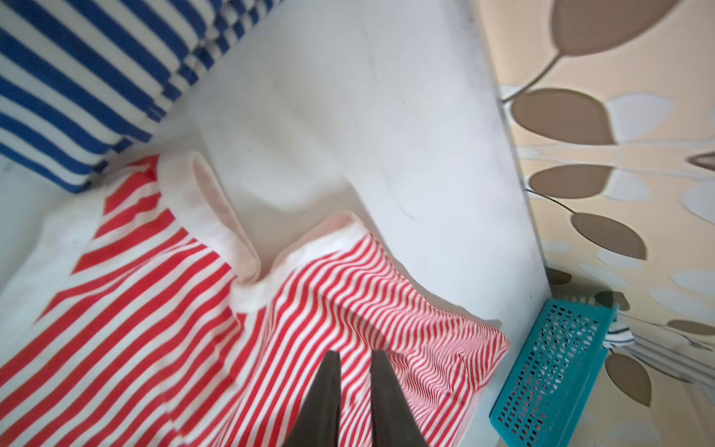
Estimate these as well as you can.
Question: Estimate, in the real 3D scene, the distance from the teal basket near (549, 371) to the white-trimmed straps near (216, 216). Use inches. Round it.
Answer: 24 in

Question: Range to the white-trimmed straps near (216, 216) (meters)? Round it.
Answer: 0.13 m

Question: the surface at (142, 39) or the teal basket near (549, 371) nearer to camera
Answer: The surface at (142, 39)

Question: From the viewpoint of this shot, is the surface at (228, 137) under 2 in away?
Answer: No

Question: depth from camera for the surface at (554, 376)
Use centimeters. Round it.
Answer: 46 cm

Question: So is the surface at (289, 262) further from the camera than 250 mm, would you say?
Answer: No

